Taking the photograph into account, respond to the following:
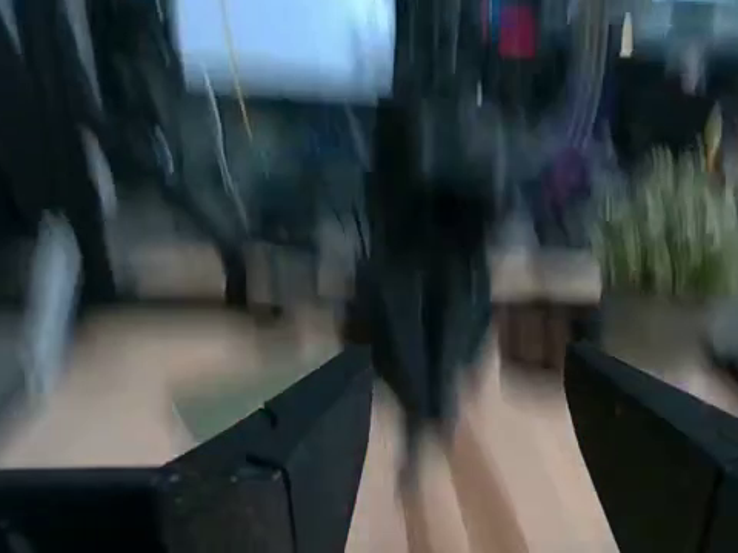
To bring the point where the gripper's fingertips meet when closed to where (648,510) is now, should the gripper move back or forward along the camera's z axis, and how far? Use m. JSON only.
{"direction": "back", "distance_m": 0.038}

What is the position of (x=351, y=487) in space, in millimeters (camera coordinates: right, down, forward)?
(-3, 36, 86)

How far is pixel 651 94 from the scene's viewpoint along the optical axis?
2.135 meters

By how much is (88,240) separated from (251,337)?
0.203 meters

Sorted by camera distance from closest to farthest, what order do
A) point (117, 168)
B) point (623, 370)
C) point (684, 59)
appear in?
point (623, 370), point (117, 168), point (684, 59)

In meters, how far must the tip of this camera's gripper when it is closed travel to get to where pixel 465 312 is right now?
0.120

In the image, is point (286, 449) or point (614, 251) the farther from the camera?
point (614, 251)

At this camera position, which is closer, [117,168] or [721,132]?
[117,168]

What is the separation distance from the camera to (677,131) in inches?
86.32

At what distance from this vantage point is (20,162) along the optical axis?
1.936 ft

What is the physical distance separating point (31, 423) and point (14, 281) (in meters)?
0.248

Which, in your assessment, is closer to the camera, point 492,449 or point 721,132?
point 492,449

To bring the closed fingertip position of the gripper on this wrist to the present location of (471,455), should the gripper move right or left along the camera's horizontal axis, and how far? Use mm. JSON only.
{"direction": "right", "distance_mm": 66}

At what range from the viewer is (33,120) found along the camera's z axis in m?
0.515

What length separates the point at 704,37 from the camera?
7.146 feet

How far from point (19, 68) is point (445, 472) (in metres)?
0.531

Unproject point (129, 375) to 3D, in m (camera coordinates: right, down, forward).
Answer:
(-0.229, 0.096, 0.511)

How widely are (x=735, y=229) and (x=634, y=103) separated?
2.041 metres

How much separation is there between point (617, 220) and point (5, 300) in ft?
2.240

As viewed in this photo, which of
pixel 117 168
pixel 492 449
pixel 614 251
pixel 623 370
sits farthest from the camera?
pixel 117 168

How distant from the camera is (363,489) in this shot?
394 mm

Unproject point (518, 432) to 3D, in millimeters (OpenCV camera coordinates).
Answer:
(143, 149, 458)

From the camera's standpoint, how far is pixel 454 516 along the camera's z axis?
1.218ft

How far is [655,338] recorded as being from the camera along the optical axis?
1.694ft

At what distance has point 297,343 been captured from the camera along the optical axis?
561 millimetres

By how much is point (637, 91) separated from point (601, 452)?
2528mm

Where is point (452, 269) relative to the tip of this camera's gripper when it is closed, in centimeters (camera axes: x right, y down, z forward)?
(1.6, -2.2, 12.5)
